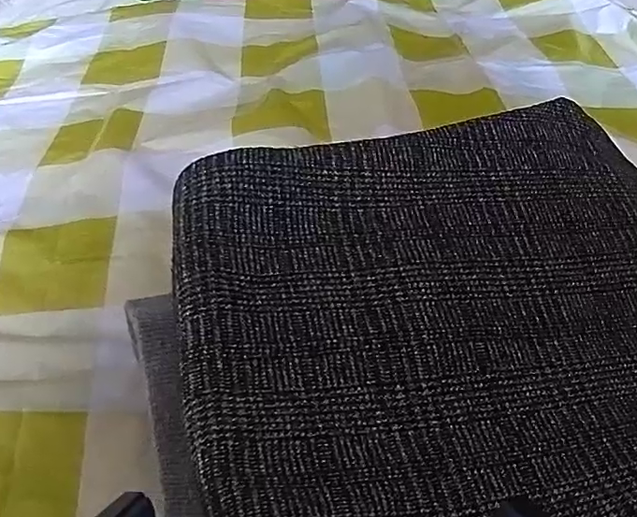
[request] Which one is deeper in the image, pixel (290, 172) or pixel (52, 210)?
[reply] pixel (52, 210)
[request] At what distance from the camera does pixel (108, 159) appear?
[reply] 14.7 in
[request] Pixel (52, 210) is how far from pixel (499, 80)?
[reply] 11.5 in
